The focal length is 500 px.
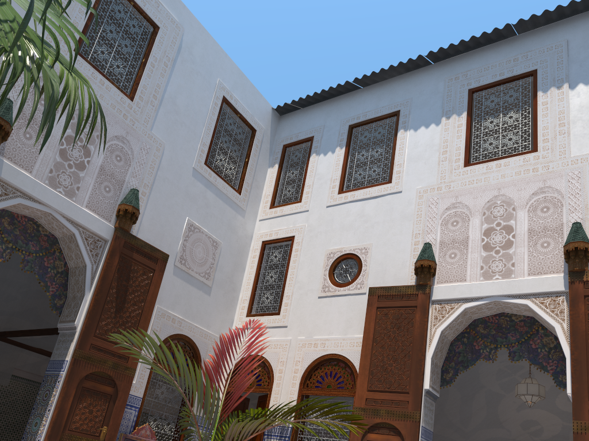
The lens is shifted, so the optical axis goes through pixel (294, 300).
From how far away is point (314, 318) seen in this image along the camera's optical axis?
5097 mm

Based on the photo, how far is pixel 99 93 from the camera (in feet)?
14.6

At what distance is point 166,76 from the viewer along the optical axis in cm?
512

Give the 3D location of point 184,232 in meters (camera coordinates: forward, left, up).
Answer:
(5.18, 1.13, 0.70)

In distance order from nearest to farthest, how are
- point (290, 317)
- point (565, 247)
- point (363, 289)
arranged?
point (565, 247) → point (363, 289) → point (290, 317)

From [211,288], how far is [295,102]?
281 centimetres

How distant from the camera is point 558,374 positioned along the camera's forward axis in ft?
12.9

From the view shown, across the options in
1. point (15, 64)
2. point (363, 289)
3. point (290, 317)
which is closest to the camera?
point (15, 64)

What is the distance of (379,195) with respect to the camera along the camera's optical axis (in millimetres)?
5259

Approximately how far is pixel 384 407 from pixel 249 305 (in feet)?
6.96

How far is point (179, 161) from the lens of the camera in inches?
204

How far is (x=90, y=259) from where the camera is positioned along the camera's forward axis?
4279 mm

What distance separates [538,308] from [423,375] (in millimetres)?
1033

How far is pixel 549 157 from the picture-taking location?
4.37 meters

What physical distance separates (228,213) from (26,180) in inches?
91.5

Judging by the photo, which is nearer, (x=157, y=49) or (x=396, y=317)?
(x=396, y=317)

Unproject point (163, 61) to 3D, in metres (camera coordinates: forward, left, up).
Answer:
(5.10, 1.32, 2.42)

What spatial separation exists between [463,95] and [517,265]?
2089 mm

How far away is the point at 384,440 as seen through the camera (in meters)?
4.11

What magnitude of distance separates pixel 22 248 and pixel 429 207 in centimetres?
362

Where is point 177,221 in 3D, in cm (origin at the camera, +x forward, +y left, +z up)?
(512, 119, 79)

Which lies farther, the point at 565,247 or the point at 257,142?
the point at 257,142
